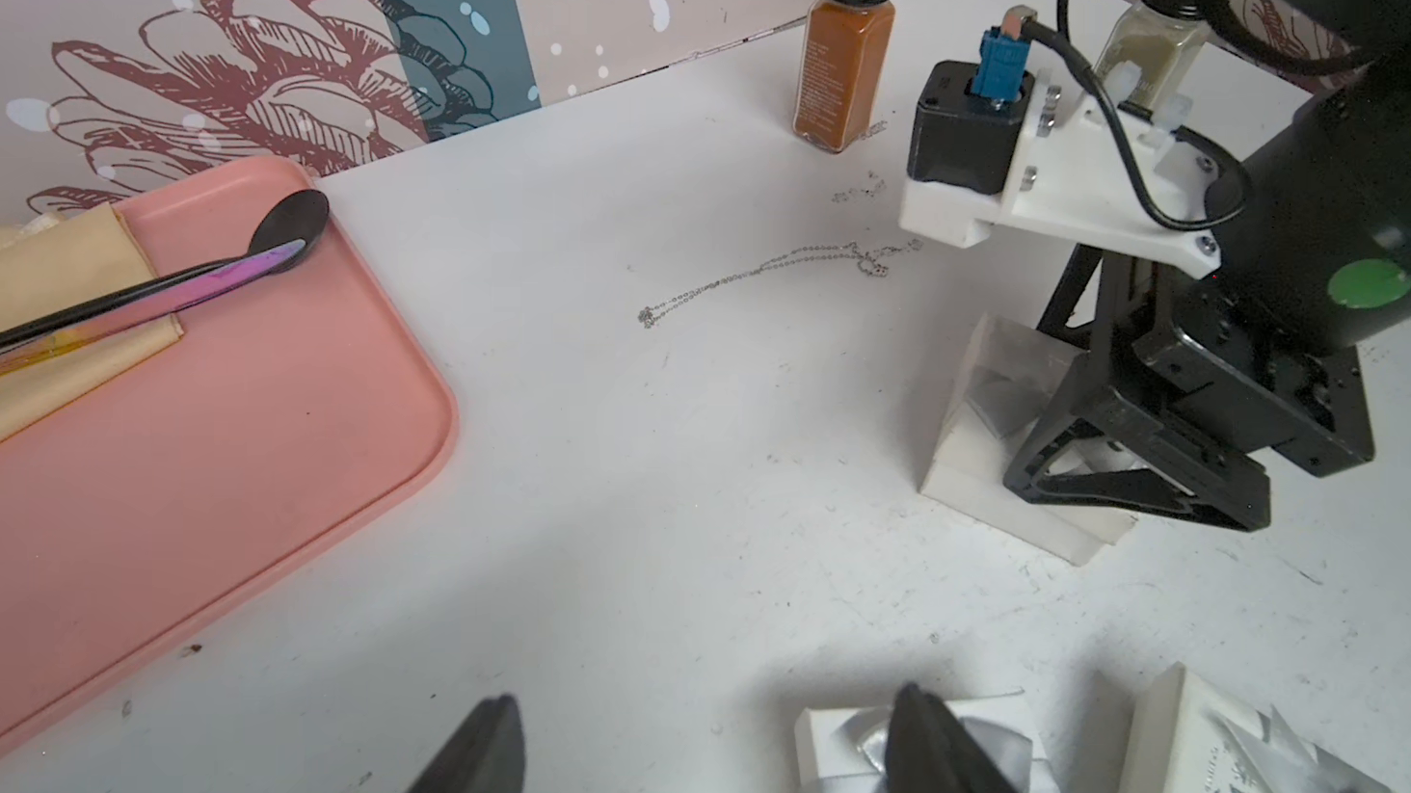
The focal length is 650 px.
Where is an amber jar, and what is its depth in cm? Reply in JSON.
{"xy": [852, 12], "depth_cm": 38.3}
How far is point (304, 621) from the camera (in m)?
0.255
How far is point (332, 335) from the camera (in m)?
0.336
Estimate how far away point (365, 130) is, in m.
0.446
